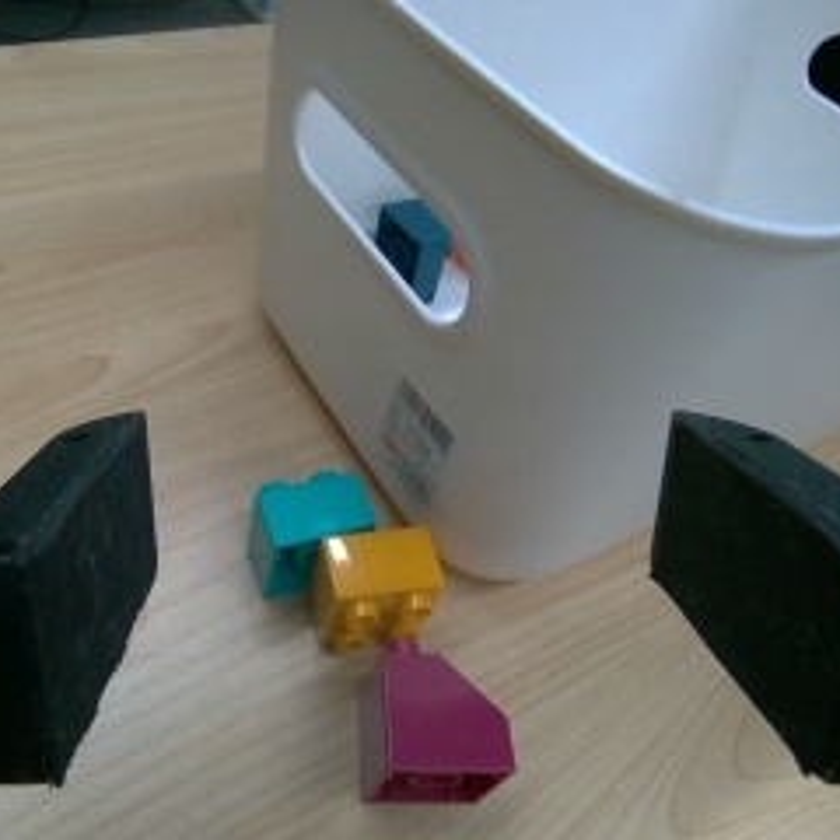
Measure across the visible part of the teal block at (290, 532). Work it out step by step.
True size ≈ 4.2 cm
Endpoints: (253, 570), (352, 471)
Size in pixels = √((352 − 253)² + (570 − 471)²) = 140 px
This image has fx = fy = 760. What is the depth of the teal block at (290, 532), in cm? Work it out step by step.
Depth = focal length × true size / size in pixels = 760 × 4.2 / 140 = 22.8 cm
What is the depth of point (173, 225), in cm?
33.5
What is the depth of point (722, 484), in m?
0.086
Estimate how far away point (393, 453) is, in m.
0.231
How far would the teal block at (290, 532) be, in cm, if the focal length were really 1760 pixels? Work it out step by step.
Depth = focal length × true size / size in pixels = 1760 × 4.2 / 140 = 52.8 cm
